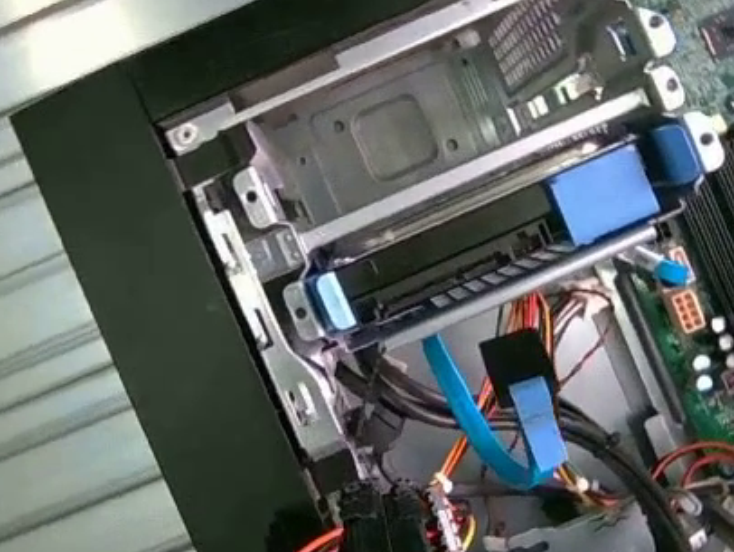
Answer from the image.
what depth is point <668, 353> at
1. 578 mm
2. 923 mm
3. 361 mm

3

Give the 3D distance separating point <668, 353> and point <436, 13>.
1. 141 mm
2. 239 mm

2

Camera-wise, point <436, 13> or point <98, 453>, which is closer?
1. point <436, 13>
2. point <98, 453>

1

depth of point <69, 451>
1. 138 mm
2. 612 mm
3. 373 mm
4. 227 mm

3

